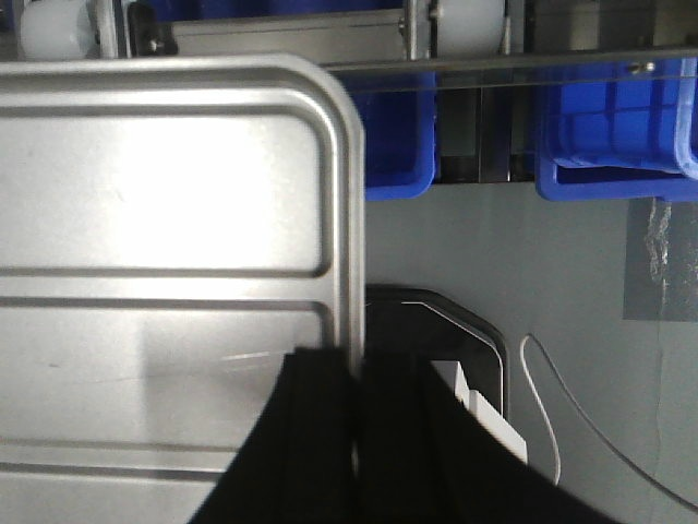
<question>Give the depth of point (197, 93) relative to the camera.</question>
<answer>Somewhere near 13.0 centimetres.</answer>
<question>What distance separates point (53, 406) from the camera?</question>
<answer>That's 15.4 centimetres.</answer>
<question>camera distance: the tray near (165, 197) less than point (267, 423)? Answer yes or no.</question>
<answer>no</answer>
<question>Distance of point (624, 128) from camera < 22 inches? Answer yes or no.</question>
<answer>yes</answer>
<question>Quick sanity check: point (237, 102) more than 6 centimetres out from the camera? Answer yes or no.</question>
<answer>yes</answer>
